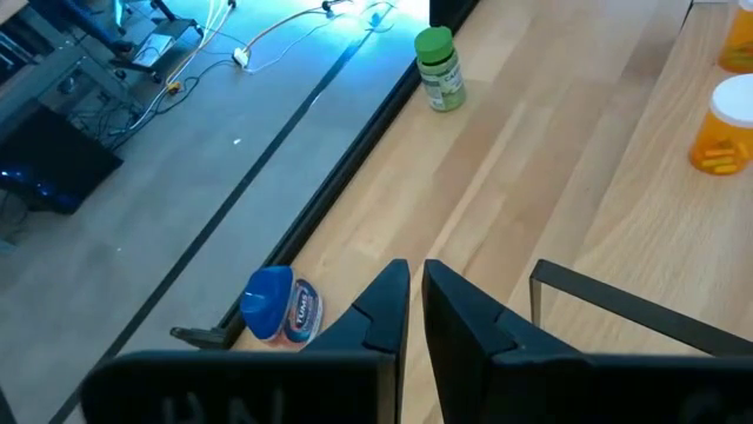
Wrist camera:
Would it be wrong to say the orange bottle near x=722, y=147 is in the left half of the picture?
Yes.

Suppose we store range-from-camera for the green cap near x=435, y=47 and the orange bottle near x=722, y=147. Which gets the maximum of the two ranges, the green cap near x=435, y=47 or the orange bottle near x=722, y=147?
The green cap.

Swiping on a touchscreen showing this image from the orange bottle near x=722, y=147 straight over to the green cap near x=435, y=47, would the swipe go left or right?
Left.

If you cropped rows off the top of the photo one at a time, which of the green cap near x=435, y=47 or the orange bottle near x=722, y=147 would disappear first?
The green cap.

